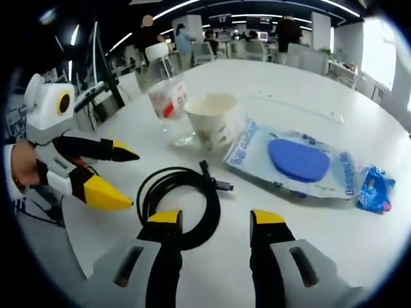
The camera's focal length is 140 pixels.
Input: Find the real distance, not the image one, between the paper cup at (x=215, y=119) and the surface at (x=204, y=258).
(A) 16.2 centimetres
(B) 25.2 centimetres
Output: A
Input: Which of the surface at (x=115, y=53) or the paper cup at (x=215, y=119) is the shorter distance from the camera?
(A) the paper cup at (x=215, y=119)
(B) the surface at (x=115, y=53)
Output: A
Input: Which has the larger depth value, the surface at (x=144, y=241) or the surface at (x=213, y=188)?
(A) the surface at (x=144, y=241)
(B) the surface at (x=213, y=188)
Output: B
